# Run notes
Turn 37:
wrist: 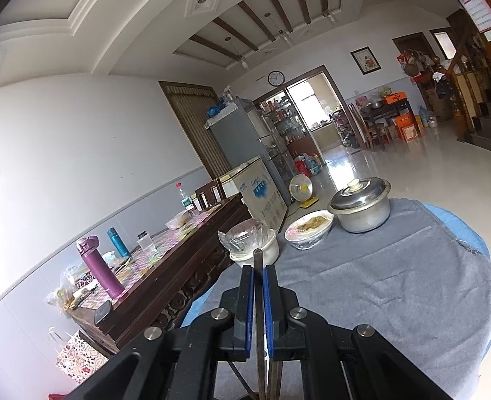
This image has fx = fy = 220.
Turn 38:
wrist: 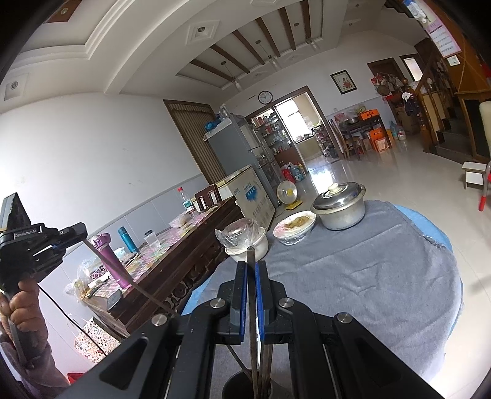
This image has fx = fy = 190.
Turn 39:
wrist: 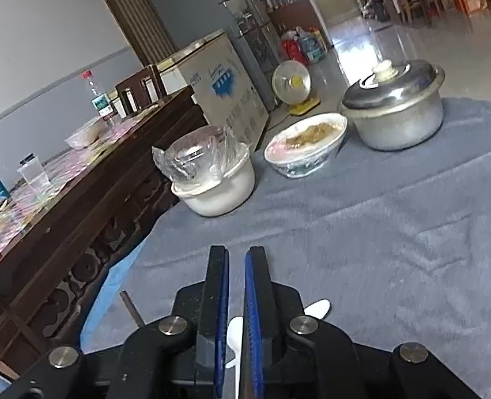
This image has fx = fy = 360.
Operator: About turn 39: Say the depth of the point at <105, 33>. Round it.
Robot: 2.3 meters
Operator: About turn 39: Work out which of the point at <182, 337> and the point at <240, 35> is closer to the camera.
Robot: the point at <182, 337>
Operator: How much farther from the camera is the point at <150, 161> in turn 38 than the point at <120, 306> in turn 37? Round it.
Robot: 1.5 meters
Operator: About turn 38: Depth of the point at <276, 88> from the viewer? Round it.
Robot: 3.9 meters
